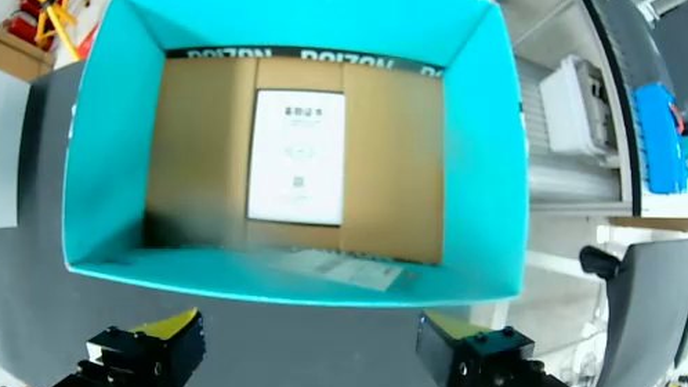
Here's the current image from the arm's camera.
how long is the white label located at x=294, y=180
approximately 161 millimetres

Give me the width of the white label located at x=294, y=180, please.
approximately 109 millimetres

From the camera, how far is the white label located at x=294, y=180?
approximately 345 millimetres

